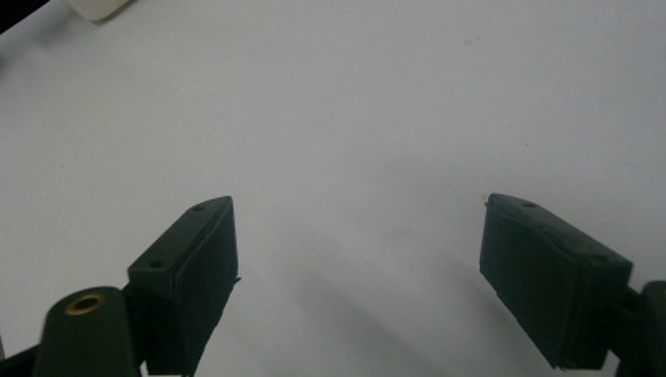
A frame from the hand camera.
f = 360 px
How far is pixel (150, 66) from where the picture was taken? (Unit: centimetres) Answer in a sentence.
Pixel (150, 66) appears at a camera distance of 27.4 cm.
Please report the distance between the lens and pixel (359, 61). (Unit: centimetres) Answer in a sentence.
Pixel (359, 61) has a depth from the camera of 19.6 cm.
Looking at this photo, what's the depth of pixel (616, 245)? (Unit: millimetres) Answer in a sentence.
Pixel (616, 245) is at a depth of 110 mm.
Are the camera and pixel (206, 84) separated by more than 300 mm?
no
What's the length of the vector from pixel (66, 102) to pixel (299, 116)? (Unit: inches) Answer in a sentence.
A string stretched from pixel (66, 102) to pixel (299, 116) would measure 9.1 in.
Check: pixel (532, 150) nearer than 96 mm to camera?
no
